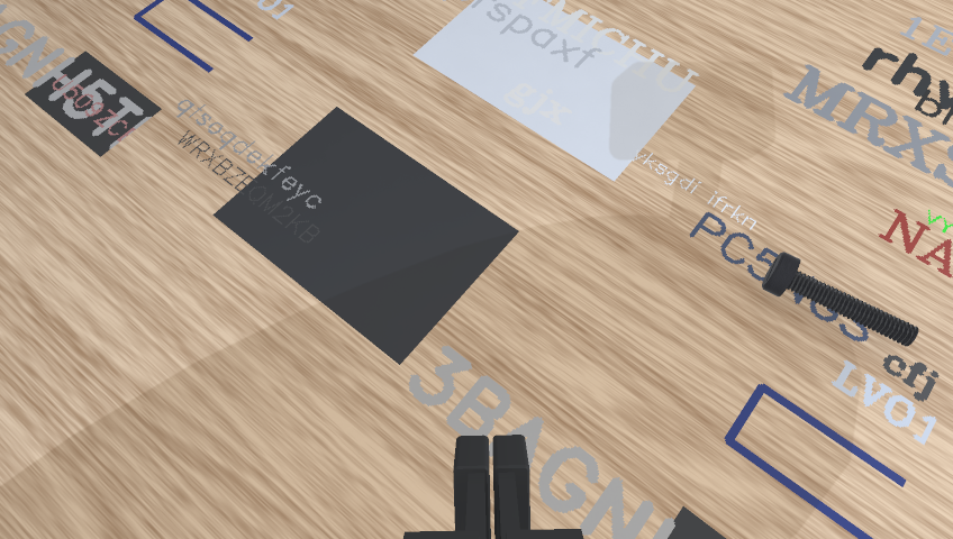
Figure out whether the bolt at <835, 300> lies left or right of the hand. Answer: right
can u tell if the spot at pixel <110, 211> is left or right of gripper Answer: left
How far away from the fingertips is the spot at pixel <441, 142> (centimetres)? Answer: roughly 21.2 cm
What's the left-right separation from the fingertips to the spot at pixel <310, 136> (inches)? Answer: 3.6 in to the left
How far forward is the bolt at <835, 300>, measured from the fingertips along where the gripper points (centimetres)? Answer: roughly 12.9 cm
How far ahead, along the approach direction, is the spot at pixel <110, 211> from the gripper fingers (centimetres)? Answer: roughly 16.5 cm
